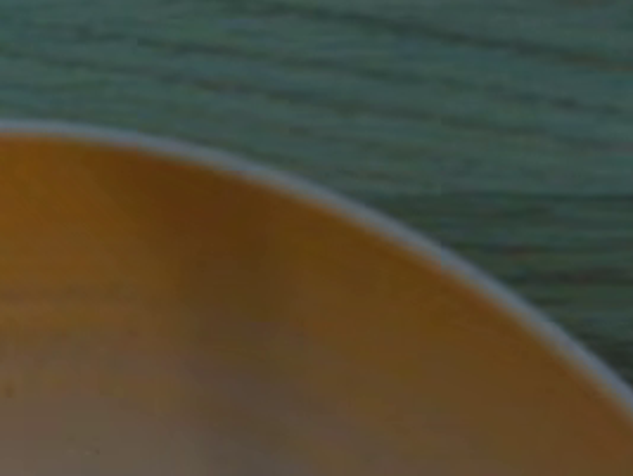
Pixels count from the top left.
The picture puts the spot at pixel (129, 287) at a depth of 173 millimeters.
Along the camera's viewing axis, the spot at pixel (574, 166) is 168 millimeters out.
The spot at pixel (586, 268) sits 166 millimeters from the camera.
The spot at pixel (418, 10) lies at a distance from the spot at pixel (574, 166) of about 27 millimeters.
